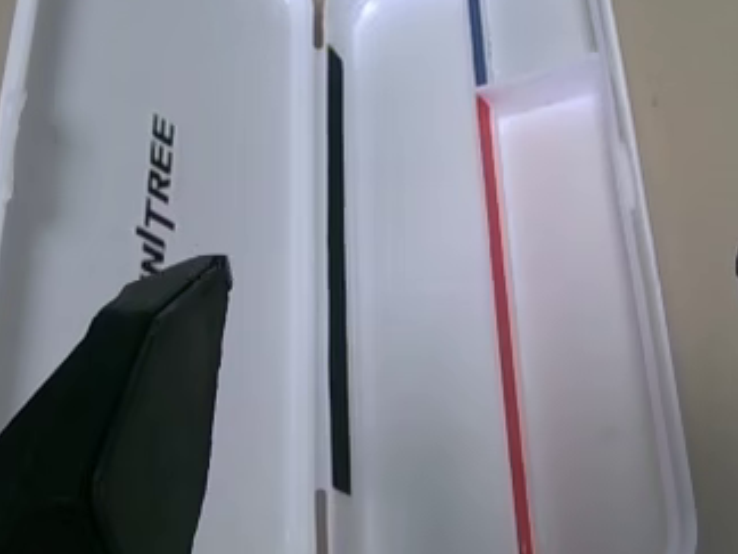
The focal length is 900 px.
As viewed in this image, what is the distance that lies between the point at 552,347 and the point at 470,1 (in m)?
0.109

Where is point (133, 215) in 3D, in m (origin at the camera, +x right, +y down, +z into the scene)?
(-0.056, -0.015, 0.219)

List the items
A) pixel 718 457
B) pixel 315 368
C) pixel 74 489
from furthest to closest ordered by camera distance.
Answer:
1. pixel 315 368
2. pixel 718 457
3. pixel 74 489

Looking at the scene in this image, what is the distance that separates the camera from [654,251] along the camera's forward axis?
0.218 metres

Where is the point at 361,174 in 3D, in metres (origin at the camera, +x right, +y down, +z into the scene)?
(-0.002, -0.030, 0.260)

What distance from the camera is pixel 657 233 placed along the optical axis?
0.720ft

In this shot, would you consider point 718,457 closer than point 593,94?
Yes

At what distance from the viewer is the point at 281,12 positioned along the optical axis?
27.4 centimetres

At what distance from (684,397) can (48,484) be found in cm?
15.8

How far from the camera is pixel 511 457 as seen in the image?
0.697ft

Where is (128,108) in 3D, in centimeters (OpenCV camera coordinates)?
(-6.0, -4.2, 22.8)

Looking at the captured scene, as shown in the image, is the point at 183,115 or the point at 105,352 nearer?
the point at 105,352

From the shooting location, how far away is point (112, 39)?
231 mm

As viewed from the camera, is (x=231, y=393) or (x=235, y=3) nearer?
(x=231, y=393)

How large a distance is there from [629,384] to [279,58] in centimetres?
14.0

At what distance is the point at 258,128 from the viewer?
0.837ft

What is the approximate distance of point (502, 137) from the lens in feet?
0.802

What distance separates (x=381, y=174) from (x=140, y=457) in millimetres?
173

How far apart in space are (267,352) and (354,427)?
0.029m

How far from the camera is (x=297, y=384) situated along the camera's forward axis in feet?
0.759

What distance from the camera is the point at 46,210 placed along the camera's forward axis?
203 mm

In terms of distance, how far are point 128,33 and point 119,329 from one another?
15.6 centimetres

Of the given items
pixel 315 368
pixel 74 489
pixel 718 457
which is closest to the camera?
pixel 74 489
